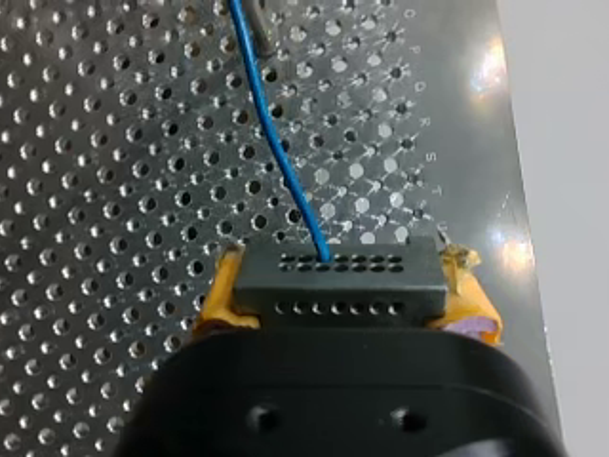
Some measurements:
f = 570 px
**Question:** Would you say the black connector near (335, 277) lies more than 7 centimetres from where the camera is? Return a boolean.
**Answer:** True

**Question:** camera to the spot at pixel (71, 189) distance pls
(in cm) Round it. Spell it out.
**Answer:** Thirty-five centimetres.

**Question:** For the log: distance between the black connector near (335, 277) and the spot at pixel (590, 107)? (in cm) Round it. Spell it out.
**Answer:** Thirty centimetres.

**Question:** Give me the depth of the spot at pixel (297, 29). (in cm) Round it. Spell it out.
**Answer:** Thirty-four centimetres.

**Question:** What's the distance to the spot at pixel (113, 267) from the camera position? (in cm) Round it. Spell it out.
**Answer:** Thirty-five centimetres.

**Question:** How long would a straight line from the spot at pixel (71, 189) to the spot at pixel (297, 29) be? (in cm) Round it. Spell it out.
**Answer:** Sixteen centimetres.

